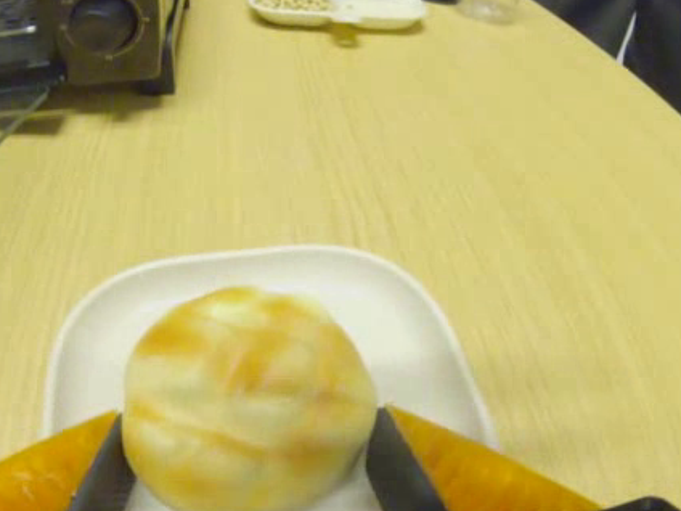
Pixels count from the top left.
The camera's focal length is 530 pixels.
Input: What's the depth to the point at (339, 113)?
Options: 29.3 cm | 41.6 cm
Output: 29.3 cm
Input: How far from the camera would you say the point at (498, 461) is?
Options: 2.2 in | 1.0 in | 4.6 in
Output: 4.6 in
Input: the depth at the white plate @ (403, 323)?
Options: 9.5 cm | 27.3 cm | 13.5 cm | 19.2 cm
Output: 19.2 cm
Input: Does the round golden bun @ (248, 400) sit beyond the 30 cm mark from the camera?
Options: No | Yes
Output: No
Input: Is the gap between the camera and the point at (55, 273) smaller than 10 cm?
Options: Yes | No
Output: No
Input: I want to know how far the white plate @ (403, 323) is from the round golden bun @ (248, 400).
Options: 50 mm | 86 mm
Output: 86 mm
